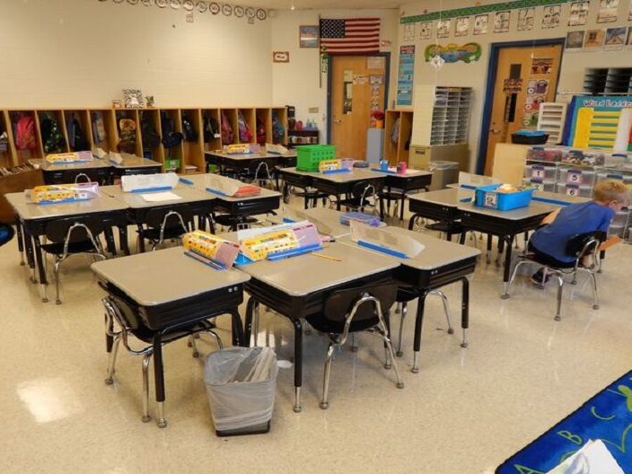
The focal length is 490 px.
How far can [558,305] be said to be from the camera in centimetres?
365

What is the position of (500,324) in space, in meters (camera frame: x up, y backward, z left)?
(-0.65, -3.58, -1.37)

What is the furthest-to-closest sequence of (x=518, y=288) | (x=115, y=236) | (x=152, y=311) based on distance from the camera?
1. (x=115, y=236)
2. (x=518, y=288)
3. (x=152, y=311)

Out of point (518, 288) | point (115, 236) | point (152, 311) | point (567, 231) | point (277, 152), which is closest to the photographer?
point (152, 311)

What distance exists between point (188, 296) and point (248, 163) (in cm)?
489

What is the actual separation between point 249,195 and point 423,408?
2.53 metres

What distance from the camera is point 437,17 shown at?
8363 millimetres

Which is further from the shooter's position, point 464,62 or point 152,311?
point 464,62

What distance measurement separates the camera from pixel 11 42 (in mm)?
7318

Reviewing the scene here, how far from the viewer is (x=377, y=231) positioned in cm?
295

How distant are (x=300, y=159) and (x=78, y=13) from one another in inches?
188

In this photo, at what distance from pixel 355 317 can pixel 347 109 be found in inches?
310

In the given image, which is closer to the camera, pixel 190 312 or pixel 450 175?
pixel 190 312

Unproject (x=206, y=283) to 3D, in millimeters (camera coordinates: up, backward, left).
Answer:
(-224, -2369, 531)

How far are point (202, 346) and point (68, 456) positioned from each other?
3.64 ft

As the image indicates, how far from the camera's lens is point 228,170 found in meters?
7.40

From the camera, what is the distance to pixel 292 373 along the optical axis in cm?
292

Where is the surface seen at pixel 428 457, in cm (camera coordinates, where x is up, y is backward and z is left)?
(-102, -225, -52)

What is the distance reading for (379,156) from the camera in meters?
9.34

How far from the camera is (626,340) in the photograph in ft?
11.0

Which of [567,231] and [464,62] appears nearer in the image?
[567,231]

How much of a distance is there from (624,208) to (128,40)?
25.8ft

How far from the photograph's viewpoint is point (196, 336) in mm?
3335
